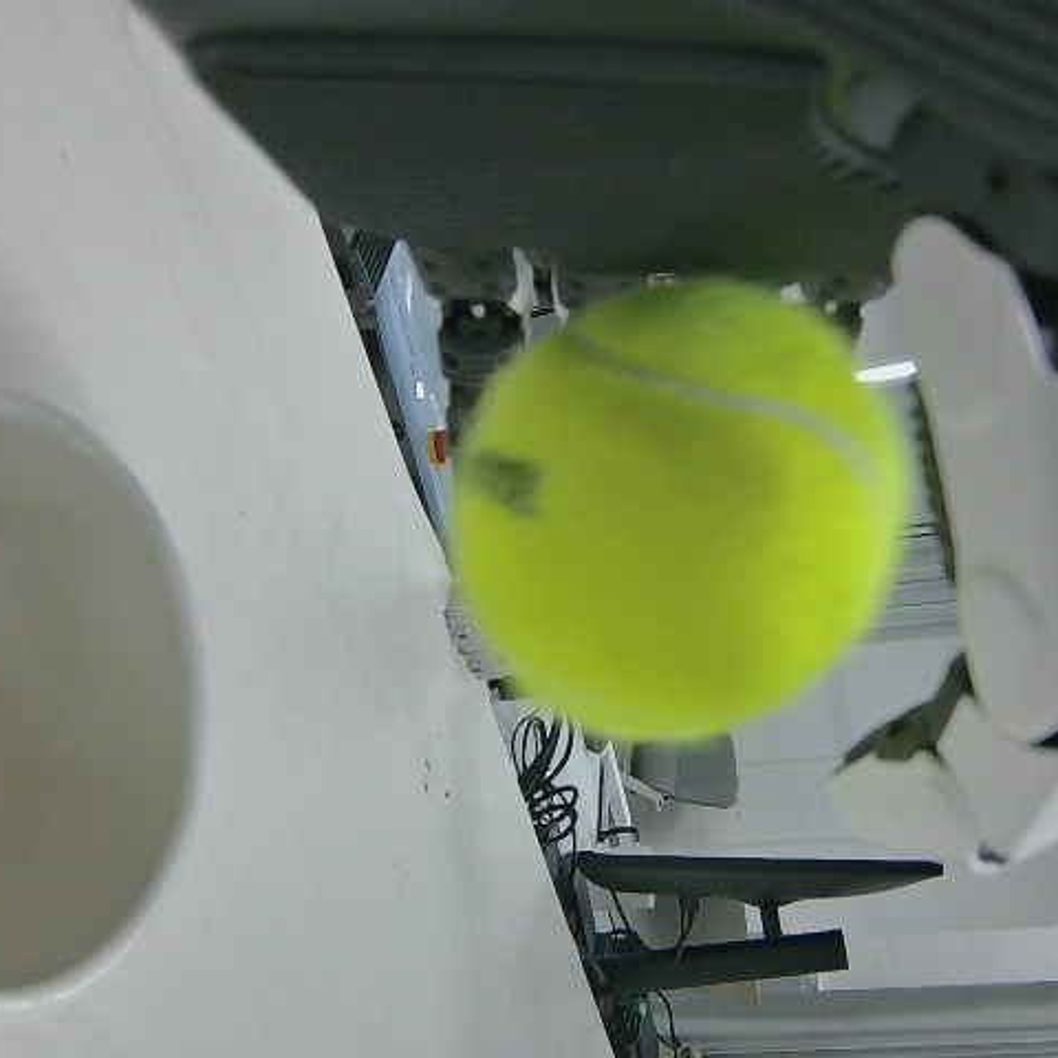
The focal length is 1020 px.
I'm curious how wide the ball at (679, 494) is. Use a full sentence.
Edge to edge, the ball at (679, 494) spans 47 millimeters.
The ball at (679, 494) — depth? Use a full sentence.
In this image, the depth of the ball at (679, 494) is roughly 92 millimeters.
